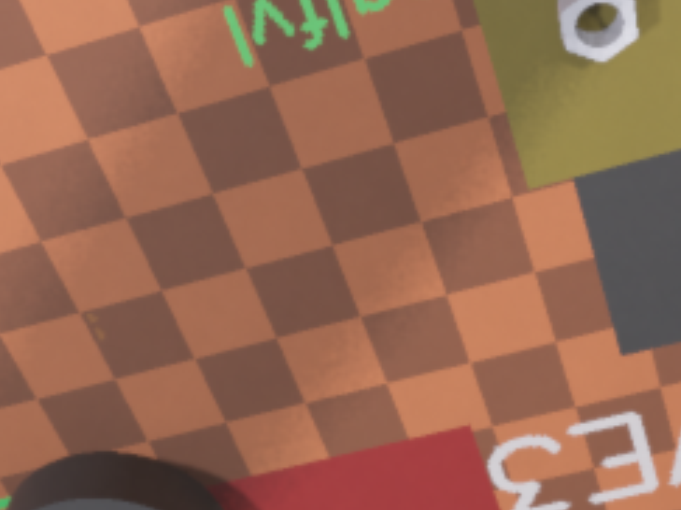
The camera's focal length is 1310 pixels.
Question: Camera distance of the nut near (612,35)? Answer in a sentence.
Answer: The estimated depth of the nut near (612,35) from the camera is 0.296 meters.

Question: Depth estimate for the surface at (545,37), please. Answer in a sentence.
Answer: From where the picture was taken, the surface at (545,37) is about 0.302 meters away.

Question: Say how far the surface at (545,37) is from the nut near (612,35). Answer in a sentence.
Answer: A string stretched from the surface at (545,37) to the nut near (612,35) would measure 0.016 meters.

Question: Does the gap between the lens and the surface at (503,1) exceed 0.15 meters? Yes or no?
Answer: Yes

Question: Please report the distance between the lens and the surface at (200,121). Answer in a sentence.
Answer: From where the picture was taken, the surface at (200,121) is about 0.316 meters away.

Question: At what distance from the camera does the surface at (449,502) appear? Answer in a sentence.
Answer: The depth of the surface at (449,502) is 0.383 meters.

